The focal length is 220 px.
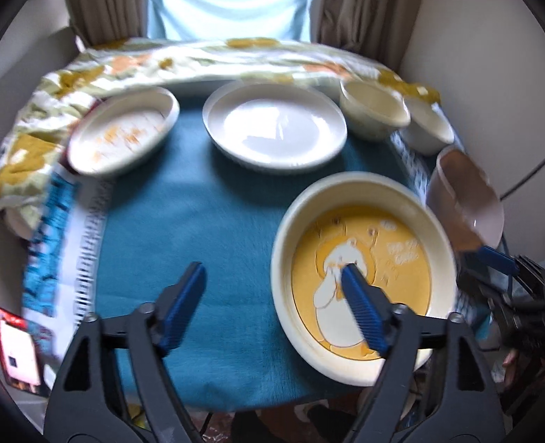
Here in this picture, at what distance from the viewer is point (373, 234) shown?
203 millimetres

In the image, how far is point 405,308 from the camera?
0.070 m

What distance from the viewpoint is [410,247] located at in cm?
19.9

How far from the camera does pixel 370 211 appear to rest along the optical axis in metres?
0.213

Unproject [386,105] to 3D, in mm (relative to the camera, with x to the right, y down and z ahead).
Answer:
(184, -184, 274)

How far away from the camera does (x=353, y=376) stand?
0.117 m

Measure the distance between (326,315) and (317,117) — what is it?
249 millimetres

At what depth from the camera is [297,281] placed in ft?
0.568

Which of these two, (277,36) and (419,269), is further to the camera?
(277,36)

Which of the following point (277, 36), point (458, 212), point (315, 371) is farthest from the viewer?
point (277, 36)

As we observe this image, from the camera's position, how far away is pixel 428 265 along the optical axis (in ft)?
0.616

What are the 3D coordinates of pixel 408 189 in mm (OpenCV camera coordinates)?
(186, -41, 250)

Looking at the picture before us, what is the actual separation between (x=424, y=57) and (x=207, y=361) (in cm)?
152.5

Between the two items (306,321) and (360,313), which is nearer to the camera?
(360,313)

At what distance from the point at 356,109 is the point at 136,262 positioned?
304mm

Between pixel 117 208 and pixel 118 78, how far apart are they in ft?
2.791

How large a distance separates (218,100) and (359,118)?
186mm

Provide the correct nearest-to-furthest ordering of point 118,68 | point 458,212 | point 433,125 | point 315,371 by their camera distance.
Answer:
point 315,371, point 458,212, point 433,125, point 118,68

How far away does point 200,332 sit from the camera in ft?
0.507

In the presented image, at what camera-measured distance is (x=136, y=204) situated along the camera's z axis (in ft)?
0.650

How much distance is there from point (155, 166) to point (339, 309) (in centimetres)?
24.5

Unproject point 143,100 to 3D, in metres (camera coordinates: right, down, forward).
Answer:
(-0.202, -0.185, 0.252)

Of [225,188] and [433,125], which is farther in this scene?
[433,125]
